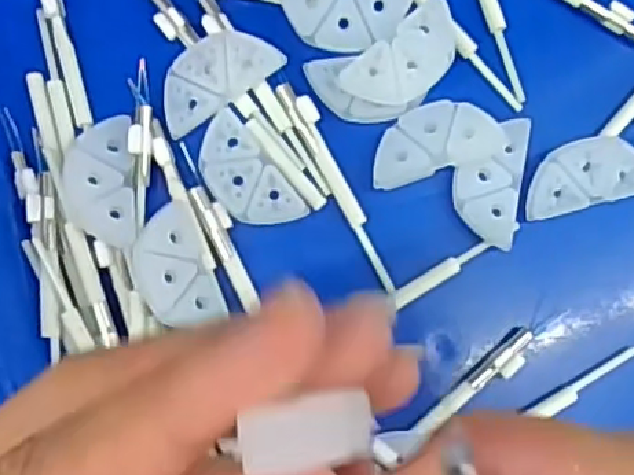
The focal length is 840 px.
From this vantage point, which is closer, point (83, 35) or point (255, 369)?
point (255, 369)

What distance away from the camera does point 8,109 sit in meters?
0.249

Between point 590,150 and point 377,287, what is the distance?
7.5 centimetres

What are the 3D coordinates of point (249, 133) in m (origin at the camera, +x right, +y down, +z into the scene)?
(-0.020, -0.031, 0.249)

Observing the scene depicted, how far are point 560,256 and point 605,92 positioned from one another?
53 mm

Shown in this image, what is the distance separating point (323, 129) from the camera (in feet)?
0.820

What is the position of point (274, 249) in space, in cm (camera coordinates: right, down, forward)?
(-1.3, 0.3, 25.1)

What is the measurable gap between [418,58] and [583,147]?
0.055 meters

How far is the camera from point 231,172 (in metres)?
0.247

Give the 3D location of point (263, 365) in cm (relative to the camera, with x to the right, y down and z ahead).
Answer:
(-0.7, 1.8, 11.4)

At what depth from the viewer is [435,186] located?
9.83 inches

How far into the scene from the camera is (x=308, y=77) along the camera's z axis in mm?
249

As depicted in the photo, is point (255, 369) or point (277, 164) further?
point (277, 164)

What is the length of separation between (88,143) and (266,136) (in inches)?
2.01

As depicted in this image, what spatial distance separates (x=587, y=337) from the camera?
246 millimetres

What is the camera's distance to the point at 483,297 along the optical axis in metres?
0.249

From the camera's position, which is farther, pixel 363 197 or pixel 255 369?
pixel 363 197

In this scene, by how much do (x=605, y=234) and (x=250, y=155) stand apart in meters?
0.109

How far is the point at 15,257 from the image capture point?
24.0 centimetres

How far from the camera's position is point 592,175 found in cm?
24.6

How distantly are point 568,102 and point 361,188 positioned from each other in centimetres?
7.0
